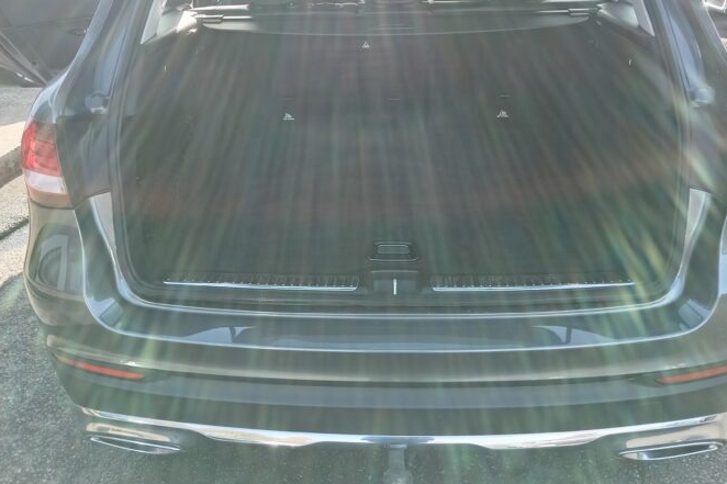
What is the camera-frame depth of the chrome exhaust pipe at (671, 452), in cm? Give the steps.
Edges: (620, 456), (723, 444)
Physical size parallel to the image plane: about 24.1 cm
Size in the image = sqrt((723 - 620)^2 + (456 - 444)^2) = 104 px
Focal length: about 630 px
Distance from the camera = focal length * physical size / size in the image = 630 * 24.1 / 104 = 146.0 cm
